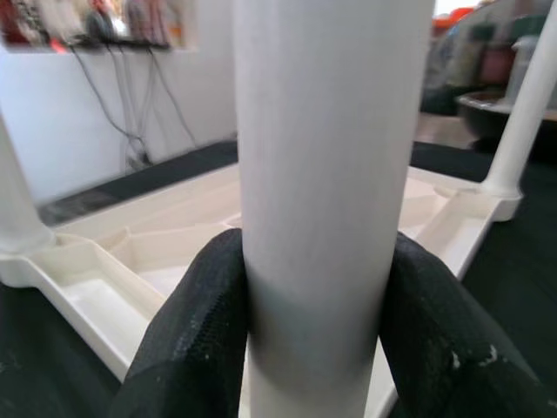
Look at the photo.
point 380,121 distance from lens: 0.060 meters
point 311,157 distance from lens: 0.061 meters
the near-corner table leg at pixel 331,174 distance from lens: 0.061 meters
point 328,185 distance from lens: 0.062 meters
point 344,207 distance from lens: 0.063 meters
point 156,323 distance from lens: 0.065 meters
